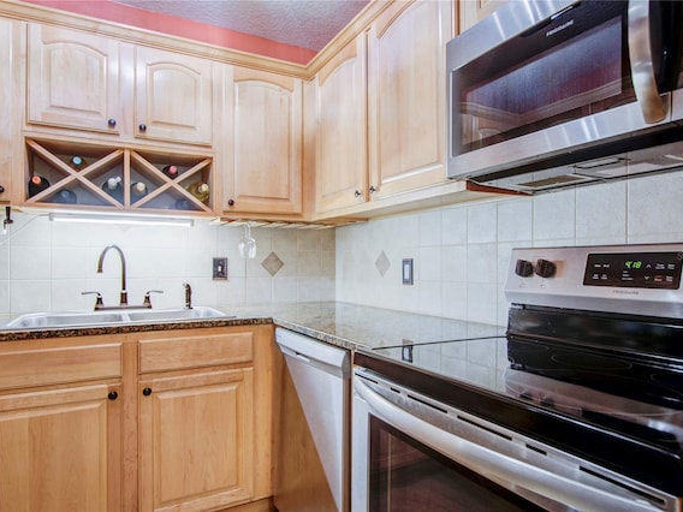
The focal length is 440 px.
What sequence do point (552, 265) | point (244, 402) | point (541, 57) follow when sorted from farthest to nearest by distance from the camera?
point (244, 402), point (552, 265), point (541, 57)

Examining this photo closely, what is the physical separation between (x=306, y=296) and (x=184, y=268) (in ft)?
2.27

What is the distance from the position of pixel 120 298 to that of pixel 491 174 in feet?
5.71

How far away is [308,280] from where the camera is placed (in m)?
2.56

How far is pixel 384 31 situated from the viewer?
5.41ft

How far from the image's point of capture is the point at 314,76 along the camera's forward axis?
2198 millimetres

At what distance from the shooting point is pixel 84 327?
1580 mm

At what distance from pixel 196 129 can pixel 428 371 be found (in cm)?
160

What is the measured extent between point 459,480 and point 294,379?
0.92 meters

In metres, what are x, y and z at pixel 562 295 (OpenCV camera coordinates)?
(0.60, 0.11, 1.20)

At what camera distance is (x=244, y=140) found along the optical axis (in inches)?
82.6

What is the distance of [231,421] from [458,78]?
5.04 feet

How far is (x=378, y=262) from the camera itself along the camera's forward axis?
2247mm

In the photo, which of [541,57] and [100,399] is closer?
[541,57]

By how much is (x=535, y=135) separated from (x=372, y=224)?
51.8 inches

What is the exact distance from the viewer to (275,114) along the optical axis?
2.17 m

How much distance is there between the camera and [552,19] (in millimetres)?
960

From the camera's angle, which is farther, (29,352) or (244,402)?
(244,402)

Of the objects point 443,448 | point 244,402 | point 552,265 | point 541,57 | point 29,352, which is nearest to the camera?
point 443,448

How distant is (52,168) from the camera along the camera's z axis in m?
1.96

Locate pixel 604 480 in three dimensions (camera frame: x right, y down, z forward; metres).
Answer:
(0.35, 0.30, 0.59)

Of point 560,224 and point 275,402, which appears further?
point 275,402

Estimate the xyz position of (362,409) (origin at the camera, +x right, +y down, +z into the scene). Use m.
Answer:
(0.06, 0.42, 1.19)
